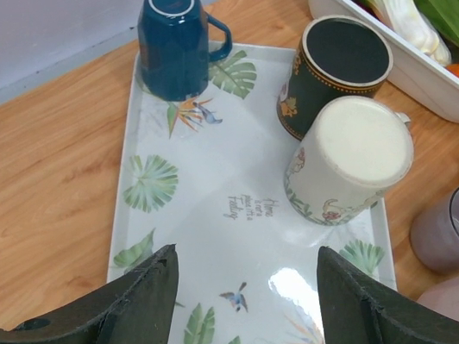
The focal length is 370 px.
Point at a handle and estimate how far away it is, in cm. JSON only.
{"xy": [219, 53], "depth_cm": 49.0}
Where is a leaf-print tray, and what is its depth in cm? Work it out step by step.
Position in the image: (209, 146)
Endpoints: (113, 229), (387, 227)
Size in the image = √((387 - 113)² + (229 - 227)²) = 274 px
Real size ≈ 30.9 cm
Depth = focal length · real size / size in the image = 370 · 30.9 / 274 = 41.7 cm
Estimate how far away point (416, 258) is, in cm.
44.8
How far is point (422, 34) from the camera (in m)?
0.469
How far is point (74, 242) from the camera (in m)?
0.396
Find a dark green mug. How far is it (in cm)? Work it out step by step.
Position in the image: (343, 56)
Endpoints: (292, 65), (371, 97)
Size in the image = √((371 - 292)² + (97 - 65)²) = 85 px
Real size ≈ 9.1 cm
Depth = focal length · real size / size in the image = 370 · 9.1 / 85 = 39.6 cm
